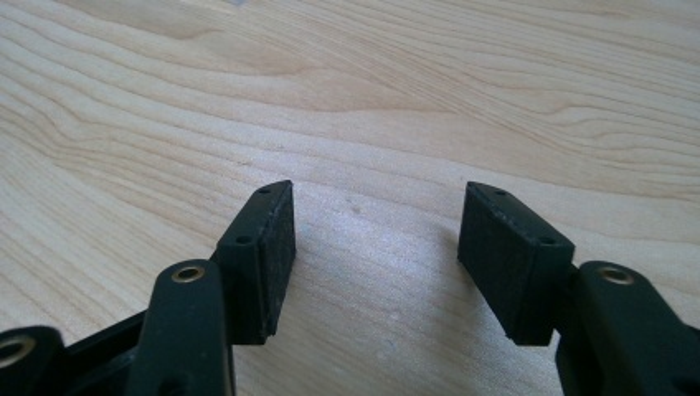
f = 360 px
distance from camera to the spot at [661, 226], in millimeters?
Roughly 114 millimeters.

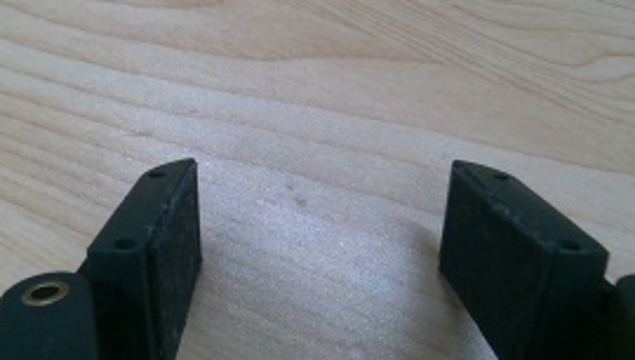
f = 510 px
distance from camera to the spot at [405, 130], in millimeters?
Roughly 128 millimeters.

